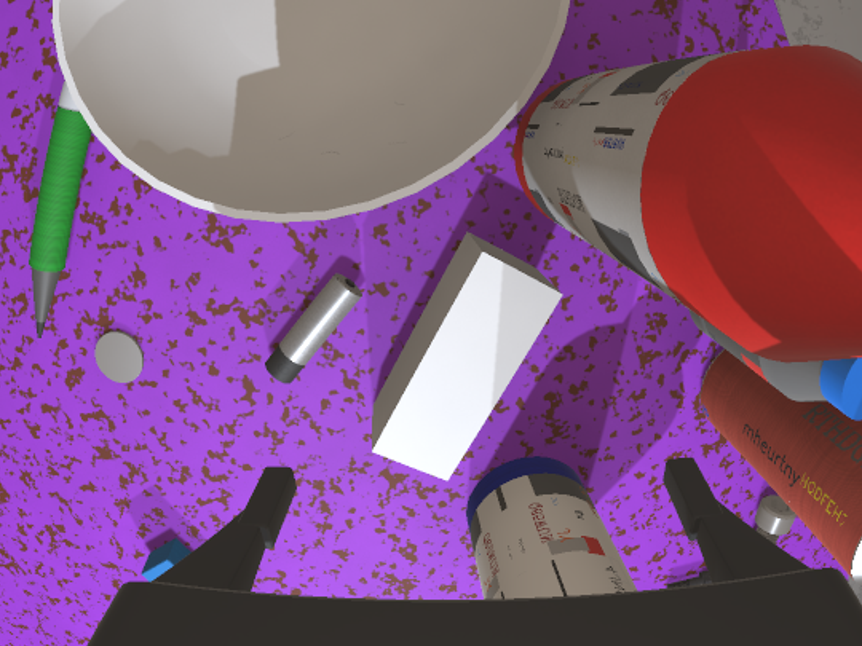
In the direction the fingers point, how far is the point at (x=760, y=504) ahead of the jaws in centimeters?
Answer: 12.3
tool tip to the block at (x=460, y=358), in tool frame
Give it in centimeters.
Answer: left by 0.6, up by 0.3, forward by 6.8
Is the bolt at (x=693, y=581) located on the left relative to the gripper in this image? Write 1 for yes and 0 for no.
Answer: 0
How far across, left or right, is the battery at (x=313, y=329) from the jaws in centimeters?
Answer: left by 6.5
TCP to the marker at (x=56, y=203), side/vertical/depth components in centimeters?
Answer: left by 16.8, up by 7.1, forward by 6.9
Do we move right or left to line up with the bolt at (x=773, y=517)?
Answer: right
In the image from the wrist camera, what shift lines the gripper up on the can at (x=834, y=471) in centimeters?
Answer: right by 13.2, down by 1.8
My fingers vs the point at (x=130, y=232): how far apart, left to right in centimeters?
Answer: left by 14.6
